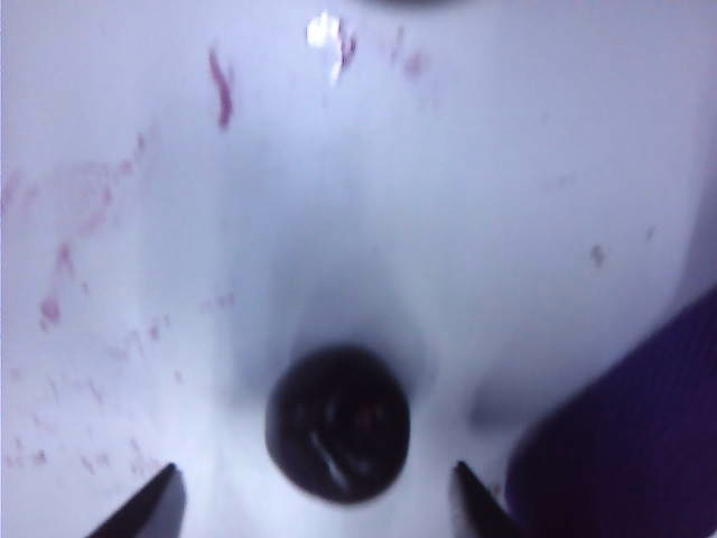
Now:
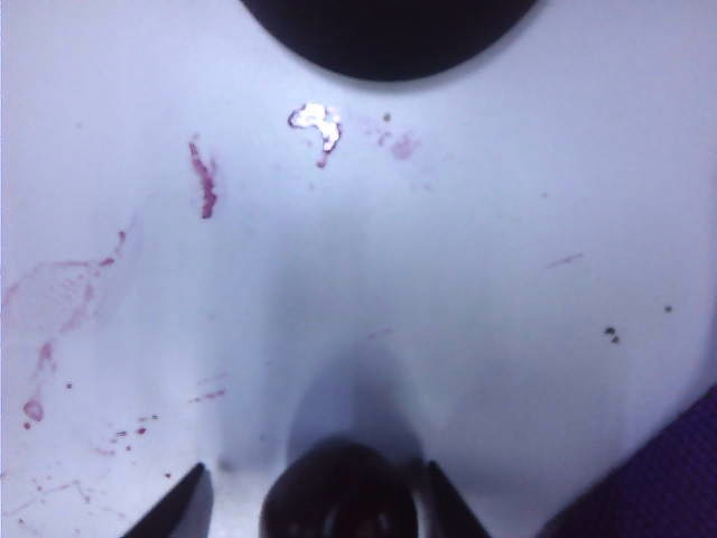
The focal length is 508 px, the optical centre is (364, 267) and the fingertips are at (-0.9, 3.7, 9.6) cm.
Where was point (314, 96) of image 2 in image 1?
[330, 8]
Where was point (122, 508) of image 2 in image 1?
[133, 409]
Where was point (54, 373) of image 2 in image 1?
[70, 275]
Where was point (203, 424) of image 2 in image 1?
[213, 332]
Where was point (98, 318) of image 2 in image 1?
[114, 222]
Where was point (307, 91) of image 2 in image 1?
[324, 2]
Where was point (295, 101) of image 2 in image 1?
[312, 12]
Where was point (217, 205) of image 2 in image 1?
[234, 115]
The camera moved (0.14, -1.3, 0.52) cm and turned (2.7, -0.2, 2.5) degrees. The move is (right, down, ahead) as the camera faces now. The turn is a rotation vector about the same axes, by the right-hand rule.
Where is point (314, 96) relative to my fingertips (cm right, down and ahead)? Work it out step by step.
Same point in image 1: (330, 8)
Lens distortion: small
Corrected for the turn = (330, 8) rotated by (-2.7, 0.2, -2.5) degrees = (322, 39)
Shift in y = 39 - 96 = -57 px
Pixels from centre = 39 - 267 = -228 px
Depth = (focal length * move down - pixels from centre * move ahead) / shift = (508 * (-1.3) - (-228) * 0.52) / (-57) = (-660.4 - (-118.56)) / (-57) = -541.84 / (-57) = 9.5 cm
Right of the camera = (x - centre x) * depth / focal length = (314 - 364) * 9.5 / 508 = -0.9 cm
Down from the camera = (y - centre y) * depth / focal length = (96 - 267) * 9.5 / 508 = -3.2 cm
From the fingertips = (right, down, depth) - fingertips = (-0.9, -3.2, 9.5) - (-0.9, 3.7, 9.6) = (0.0, -6.9, -0.1) cm
Between the fingers? no
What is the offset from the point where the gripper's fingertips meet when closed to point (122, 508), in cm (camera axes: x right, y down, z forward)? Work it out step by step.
Same point in image 1: (133, 409)
Lens distortion: small
Corrected for the turn = (133, 409) rotated by (-2.7, 0.2, -2.5) degrees = (139, 445)
Shift in y = 445 - 508 = -63 px
Pixels from centre = 445 - 267 = 178 px
Depth = (focal length * move down - pixels from centre * move ahead) / shift = (508 * (-1.3) - 178 * 0.52) / (-63) = (-660.4 - 92.56) / (-63) = -752.96 / (-63) = 12.0 cm
Right of the camera = (x - centre x) * depth / focal length = (122 - 364) * 12.0 / 508 = -5.7 cm
Down from the camera = (y - centre y) * depth / focal length = (508 - 267) * 12.0 / 508 = 5.7 cm
From the fingertips = (right, down, depth) - fingertips = (-5.7, 5.7, 12.0) - (-0.9, 3.7, 9.6) = (-4.8, 2.0, 2.4) cm
Between the fingers? no
